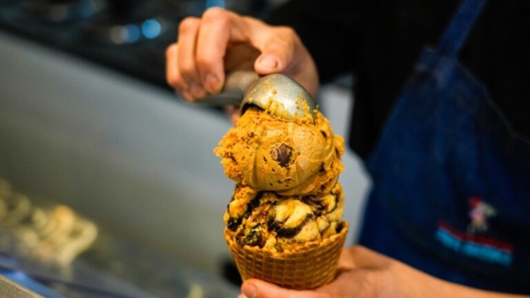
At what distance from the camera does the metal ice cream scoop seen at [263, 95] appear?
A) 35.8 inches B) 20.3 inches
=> B)
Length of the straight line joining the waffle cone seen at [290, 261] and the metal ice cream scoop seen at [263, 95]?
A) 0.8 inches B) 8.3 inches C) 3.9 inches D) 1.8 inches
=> C)
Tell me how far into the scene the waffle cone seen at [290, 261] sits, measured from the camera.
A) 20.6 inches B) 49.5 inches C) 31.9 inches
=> A)
